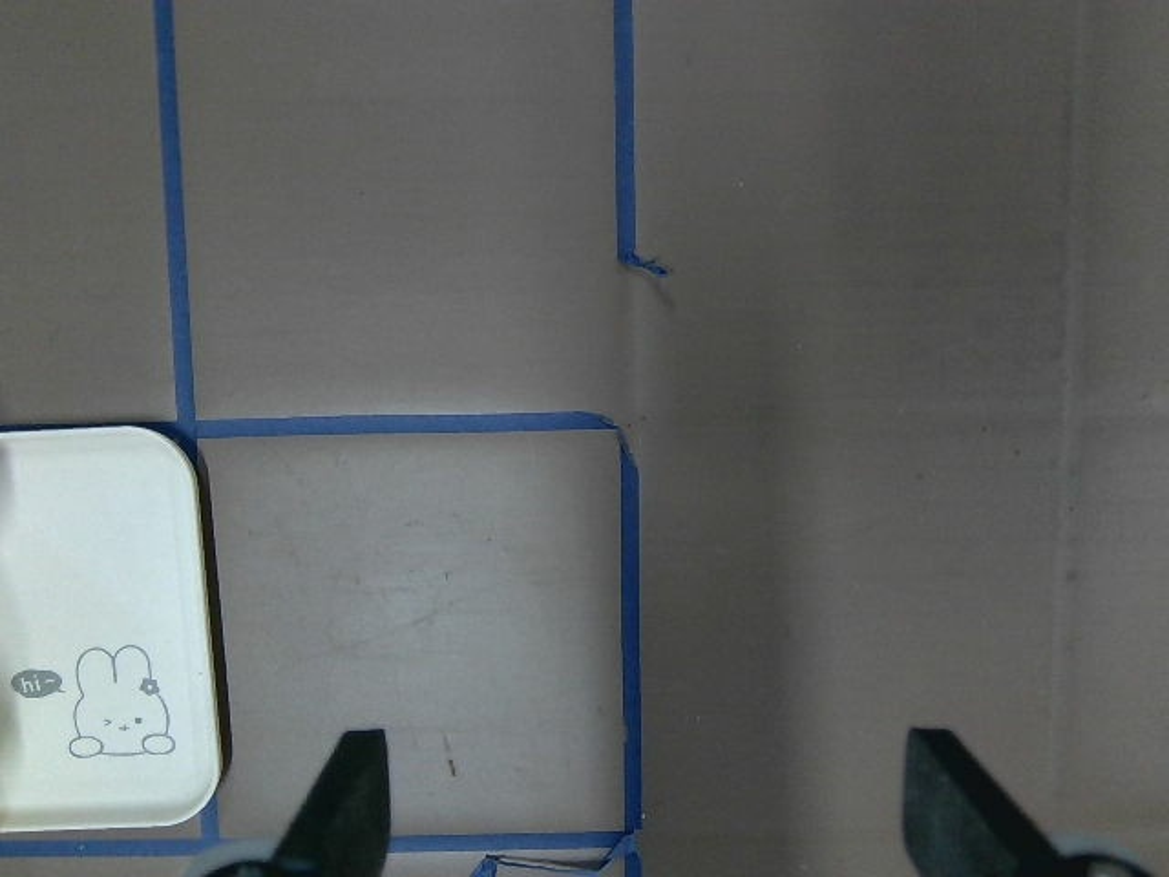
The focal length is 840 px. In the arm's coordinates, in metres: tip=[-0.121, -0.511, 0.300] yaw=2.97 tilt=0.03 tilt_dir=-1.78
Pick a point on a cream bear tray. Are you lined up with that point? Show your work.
Cream bear tray: pixel (106, 695)
Where the gripper would land: (611, 502)
Offset right in the image ≈ -0.284 m
Offset up in the image ≈ -0.105 m
Image right, in the arm's axes = (cos(yaw), sin(yaw)) = (cos(2.97), sin(2.97)) = (-0.985, 0.171)
Image up, in the arm's axes = (-sin(yaw), cos(yaw)) = (-0.171, -0.985)
Move = offset right * image right + offset up * image up = -0.284 * (-0.985, 0.171) + (-0.105) * (-0.171, -0.985) = (0.298, 0.055) m
Target = tip + move = (-0.121, -0.511) + (0.298, 0.055) = (0.177, -0.456) m
Distance to move = sqrt(0.298^2 + 0.055^2) = 0.303 m
Lined up (within 0.02 m)? 0.303 >= 0.02, so no
